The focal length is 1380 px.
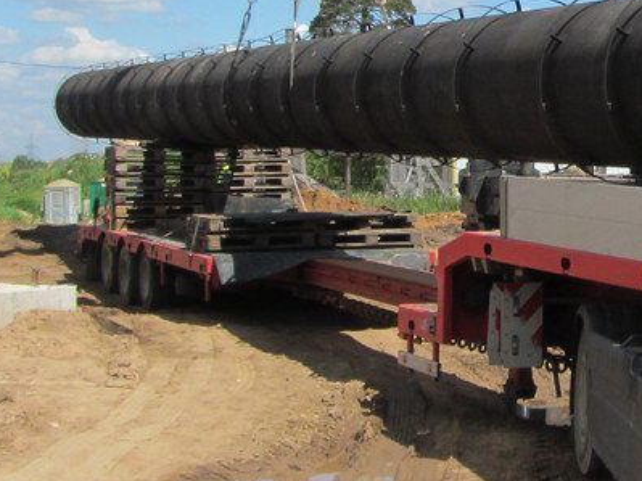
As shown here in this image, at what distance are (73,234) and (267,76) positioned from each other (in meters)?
12.6

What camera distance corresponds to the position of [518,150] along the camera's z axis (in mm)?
9511

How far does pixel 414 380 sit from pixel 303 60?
150 inches

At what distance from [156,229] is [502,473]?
9477 mm

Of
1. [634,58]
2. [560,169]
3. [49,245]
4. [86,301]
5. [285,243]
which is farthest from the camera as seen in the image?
[49,245]

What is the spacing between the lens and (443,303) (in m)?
9.31

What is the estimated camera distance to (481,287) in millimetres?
9309

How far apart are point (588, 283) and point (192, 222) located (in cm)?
798

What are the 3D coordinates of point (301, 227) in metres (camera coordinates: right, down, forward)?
(-0.17, -0.14, 14.55)

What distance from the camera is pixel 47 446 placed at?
9333mm

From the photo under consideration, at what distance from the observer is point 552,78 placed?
27.9 feet

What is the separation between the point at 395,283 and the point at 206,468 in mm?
3419

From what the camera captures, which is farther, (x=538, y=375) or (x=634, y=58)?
(x=538, y=375)

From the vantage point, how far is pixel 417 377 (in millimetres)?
10546

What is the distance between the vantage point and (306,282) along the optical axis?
1437 centimetres

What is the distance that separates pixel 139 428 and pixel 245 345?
12.4 feet

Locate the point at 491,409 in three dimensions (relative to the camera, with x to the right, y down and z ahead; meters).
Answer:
(1.18, 1.17, 9.61)

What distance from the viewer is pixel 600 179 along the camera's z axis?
24.0 ft

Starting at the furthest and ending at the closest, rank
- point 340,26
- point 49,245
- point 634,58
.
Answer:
point 340,26 > point 49,245 > point 634,58

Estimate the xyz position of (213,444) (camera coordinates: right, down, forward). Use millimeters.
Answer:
(-669, 1322, 9431)

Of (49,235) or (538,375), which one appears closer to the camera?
(538,375)

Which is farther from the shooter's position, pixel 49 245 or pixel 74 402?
pixel 49 245

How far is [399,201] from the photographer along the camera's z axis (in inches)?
1251
